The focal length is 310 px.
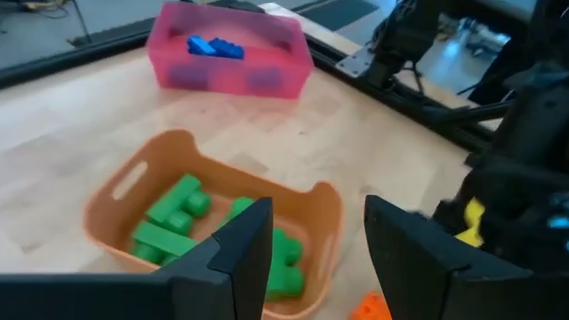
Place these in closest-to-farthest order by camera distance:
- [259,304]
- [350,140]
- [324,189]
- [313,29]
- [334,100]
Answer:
1. [259,304]
2. [324,189]
3. [350,140]
4. [334,100]
5. [313,29]

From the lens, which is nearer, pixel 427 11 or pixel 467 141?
pixel 427 11

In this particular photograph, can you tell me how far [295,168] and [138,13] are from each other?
2.520 m

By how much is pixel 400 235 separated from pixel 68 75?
1.789ft

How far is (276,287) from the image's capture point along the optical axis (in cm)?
27.6

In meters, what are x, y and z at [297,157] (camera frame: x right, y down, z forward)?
(0.019, -0.003, 0.438)

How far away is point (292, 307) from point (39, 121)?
1.269 feet

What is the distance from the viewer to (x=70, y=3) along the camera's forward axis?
2279mm

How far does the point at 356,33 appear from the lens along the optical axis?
9.446ft

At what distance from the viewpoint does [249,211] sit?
0.298 feet

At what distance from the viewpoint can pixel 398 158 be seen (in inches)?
18.83

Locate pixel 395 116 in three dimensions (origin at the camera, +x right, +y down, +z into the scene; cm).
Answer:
(20.4, -8.0, 55.6)

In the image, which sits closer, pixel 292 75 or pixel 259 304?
pixel 259 304

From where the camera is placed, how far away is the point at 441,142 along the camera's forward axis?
0.529 meters

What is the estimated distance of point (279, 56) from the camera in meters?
0.615

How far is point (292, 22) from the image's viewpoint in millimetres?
594

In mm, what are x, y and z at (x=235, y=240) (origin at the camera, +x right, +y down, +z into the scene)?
(-11, 19, 72)

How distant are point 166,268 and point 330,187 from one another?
0.835 feet

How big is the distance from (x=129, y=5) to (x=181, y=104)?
2.508 m

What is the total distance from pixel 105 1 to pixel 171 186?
8.942 feet

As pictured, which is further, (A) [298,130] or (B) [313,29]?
(B) [313,29]

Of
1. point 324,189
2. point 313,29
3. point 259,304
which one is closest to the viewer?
point 259,304

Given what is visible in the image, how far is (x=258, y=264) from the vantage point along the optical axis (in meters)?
0.082
